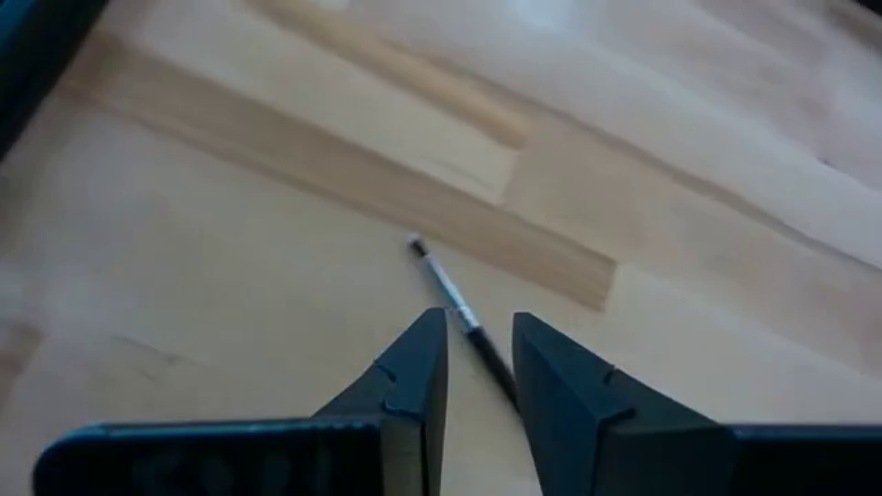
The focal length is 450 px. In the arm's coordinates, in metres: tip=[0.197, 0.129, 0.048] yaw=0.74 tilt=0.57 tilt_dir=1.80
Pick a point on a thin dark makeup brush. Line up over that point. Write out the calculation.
Thin dark makeup brush: pixel (444, 281)
Going straight down, the gripper lands at: (434, 326)
Gap right in the image: about 0.004 m
Gap up in the image: about 0.016 m
Image right, in the arm's axes = (cos(yaw), sin(yaw)) = (cos(0.74), sin(0.74)) = (0.738, 0.674)
Image up, in the arm's axes = (-sin(yaw), cos(yaw)) = (-0.674, 0.738)
Move = gap right * image right + gap up * image up = 0.004 * (0.738, 0.674) + 0.016 * (-0.674, 0.738) = (-0.008, 0.015) m
New position = tip + move = (0.197, 0.129) + (-0.008, 0.015) = (0.189, 0.144) m
Distance to move = sqrt((-0.008)^2 + 0.015^2) = 0.017 m
Already lined up (within 0.02 m)? 0.017 < 0.02, so yes
